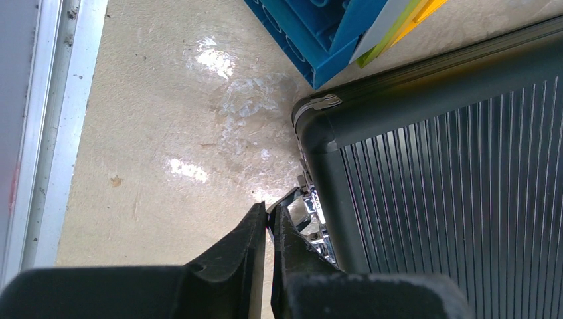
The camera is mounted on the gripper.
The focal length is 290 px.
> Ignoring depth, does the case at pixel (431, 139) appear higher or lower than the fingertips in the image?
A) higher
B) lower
A
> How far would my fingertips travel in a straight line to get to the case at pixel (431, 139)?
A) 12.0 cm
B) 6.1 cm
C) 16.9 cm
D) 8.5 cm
D
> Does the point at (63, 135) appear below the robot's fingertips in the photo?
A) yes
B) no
B
